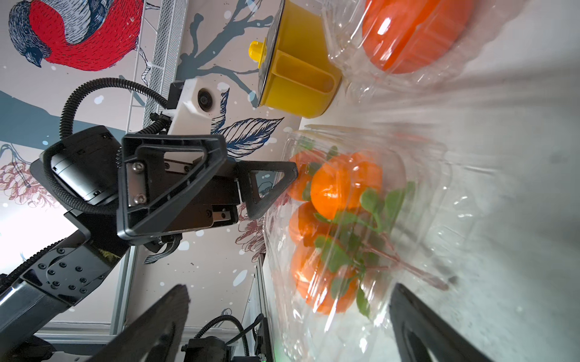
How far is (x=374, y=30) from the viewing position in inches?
6.03

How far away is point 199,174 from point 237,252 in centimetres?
59.2

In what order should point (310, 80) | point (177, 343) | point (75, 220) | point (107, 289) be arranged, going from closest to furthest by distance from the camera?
1. point (177, 343)
2. point (75, 220)
3. point (310, 80)
4. point (107, 289)

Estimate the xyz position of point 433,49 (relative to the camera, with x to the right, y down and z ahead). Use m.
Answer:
(0.106, -0.087, 0.147)

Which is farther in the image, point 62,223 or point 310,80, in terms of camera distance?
point 62,223

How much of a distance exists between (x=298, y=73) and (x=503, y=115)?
0.227m

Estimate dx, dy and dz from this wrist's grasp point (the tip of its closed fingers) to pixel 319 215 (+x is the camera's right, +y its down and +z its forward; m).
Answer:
(0.028, -0.019, 0.092)

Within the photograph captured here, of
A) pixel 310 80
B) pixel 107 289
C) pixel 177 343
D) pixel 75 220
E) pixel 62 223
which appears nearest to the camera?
pixel 177 343

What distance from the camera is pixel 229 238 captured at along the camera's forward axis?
0.648 meters

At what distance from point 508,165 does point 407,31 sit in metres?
0.099

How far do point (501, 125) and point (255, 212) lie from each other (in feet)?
0.665

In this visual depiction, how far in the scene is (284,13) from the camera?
0.295m

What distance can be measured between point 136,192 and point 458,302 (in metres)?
0.209

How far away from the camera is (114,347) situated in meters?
0.061

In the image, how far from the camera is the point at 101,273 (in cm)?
20.7

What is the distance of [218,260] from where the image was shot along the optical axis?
0.657m

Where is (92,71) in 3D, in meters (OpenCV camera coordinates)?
(-0.465, -0.237, 0.482)

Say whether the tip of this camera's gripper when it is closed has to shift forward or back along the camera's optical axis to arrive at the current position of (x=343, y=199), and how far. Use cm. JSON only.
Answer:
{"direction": "forward", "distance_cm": 6.7}

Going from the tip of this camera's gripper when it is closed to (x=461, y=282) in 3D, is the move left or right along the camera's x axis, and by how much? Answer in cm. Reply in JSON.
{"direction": "right", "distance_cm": 10.2}

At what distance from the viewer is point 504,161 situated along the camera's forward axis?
0.112 metres

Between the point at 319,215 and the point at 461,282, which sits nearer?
the point at 461,282

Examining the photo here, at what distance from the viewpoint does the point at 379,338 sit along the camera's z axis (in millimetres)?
167

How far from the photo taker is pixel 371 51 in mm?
165

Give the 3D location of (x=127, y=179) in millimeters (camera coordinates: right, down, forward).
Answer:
(-105, 0, 133)

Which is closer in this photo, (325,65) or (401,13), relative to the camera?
(401,13)

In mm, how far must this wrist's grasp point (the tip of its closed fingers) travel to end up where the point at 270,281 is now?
443

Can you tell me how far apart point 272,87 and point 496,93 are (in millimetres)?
272
